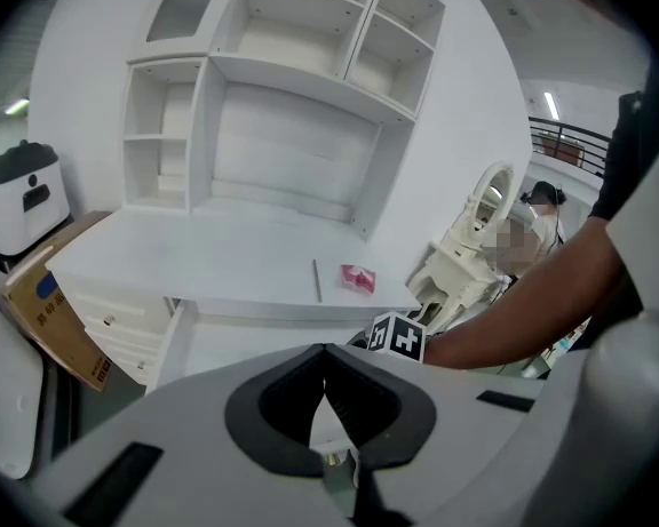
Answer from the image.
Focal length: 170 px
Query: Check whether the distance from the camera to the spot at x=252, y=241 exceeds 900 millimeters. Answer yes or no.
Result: No
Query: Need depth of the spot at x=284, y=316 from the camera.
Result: Approx. 427 millimeters
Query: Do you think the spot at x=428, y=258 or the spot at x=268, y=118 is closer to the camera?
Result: The spot at x=268, y=118
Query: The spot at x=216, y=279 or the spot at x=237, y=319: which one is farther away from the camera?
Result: The spot at x=237, y=319
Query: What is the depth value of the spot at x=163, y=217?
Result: Approx. 408 millimeters
